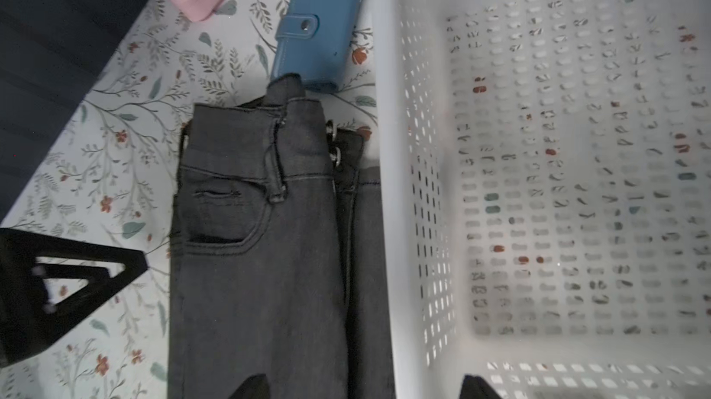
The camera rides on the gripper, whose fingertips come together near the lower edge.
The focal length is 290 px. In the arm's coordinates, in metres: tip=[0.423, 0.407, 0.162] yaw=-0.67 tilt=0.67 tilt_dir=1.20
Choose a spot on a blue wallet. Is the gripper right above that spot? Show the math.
Blue wallet: at (318, 22)
Where the gripper would land: (392, 361)
Error right in the picture ≈ -0.079 m
Error up in the picture ≈ 0.253 m
Picture right, in the arm's axes = (cos(yaw), sin(yaw)) = (cos(-0.67), sin(-0.67)) = (0.784, -0.621)
Picture up, in the arm's axes = (-sin(yaw), cos(yaw)) = (0.621, 0.784)
Move = error right × picture right + error up × picture up = -0.079 × (0.784, -0.621) + 0.253 × (0.621, 0.784) = (0.095, 0.247) m
Target = tip + move = (0.423, 0.407) + (0.095, 0.247) = (0.518, 0.654) m
Length of the move = √(0.095² + 0.247²) = 0.265 m
Lined up (within 0.02 m)? 0.265 ≥ 0.02, so no
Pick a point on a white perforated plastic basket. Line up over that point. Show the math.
White perforated plastic basket: at (586, 102)
Where the gripper would land: (392, 361)
Error right in the picture ≈ 0.135 m
Error up in the picture ≈ 0.161 m
Picture right, in the arm's axes = (cos(yaw), sin(yaw)) = (cos(-0.67), sin(-0.67)) = (0.784, -0.621)
Picture up, in the arm's axes = (-sin(yaw), cos(yaw)) = (0.621, 0.784)
Move = error right × picture right + error up × picture up = 0.135 × (0.784, -0.621) + 0.161 × (0.621, 0.784) = (0.206, 0.042) m
Target = tip + move = (0.423, 0.407) + (0.206, 0.042) = (0.629, 0.449) m
Length of the move = √(0.206² + 0.042²) = 0.210 m
Already lined up (within 0.02 m)? 0.210 ≥ 0.02, so no
